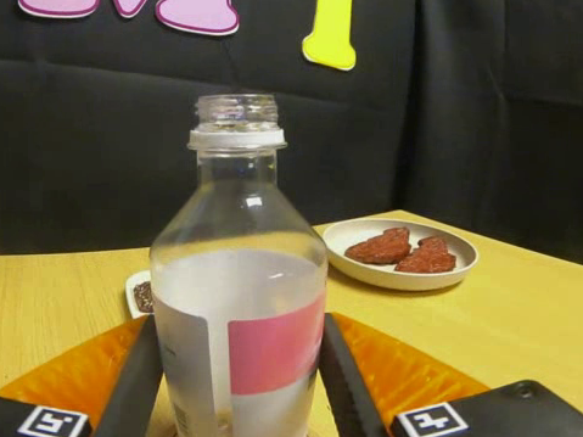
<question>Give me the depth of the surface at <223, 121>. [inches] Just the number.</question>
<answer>4.4</answer>
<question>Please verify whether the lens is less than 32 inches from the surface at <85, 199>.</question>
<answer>Yes.</answer>
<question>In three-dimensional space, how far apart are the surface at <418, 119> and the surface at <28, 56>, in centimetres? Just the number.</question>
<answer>93.9</answer>
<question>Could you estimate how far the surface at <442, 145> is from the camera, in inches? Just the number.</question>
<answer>39.1</answer>
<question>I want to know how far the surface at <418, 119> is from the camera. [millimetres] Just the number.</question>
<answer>1020</answer>
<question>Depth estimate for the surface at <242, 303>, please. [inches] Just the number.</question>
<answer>4.3</answer>
